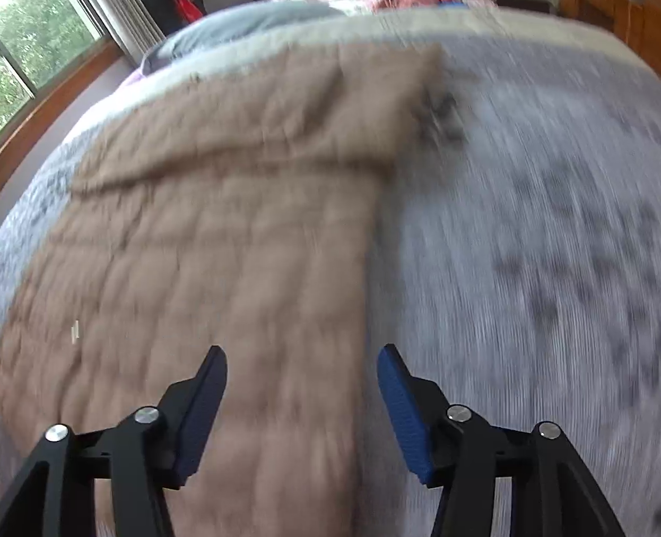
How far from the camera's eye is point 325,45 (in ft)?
1.158

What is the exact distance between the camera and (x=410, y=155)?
0.233m

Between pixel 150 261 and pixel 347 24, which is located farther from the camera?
pixel 347 24

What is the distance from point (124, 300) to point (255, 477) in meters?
0.161

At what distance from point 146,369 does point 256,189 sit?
148 mm

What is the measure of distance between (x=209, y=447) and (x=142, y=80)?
899mm

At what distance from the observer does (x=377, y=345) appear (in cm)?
16.8

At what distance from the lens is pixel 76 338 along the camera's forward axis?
0.643 feet

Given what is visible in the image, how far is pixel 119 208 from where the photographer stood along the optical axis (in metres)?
0.274

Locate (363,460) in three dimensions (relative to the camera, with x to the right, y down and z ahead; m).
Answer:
(0.018, 0.095, 0.139)

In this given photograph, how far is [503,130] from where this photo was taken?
8.84 inches

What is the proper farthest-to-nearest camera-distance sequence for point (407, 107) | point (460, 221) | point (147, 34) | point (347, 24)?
point (147, 34) → point (347, 24) → point (407, 107) → point (460, 221)

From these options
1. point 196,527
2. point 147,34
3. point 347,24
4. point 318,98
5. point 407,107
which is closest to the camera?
point 196,527

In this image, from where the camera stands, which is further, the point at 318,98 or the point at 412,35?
the point at 412,35

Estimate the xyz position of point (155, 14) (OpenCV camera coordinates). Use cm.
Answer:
(-109.1, -167.6, 138.8)

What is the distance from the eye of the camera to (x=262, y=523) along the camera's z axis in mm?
113

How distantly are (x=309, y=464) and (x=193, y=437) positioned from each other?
0.239 feet

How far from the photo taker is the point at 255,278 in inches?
7.31

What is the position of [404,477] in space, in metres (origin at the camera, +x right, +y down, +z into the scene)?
(0.038, 0.100, 0.130)

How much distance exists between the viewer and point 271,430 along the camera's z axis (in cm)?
13.8

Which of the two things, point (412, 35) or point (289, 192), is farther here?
point (412, 35)

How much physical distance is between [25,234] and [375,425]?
2.139 feet

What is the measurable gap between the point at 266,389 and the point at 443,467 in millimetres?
106
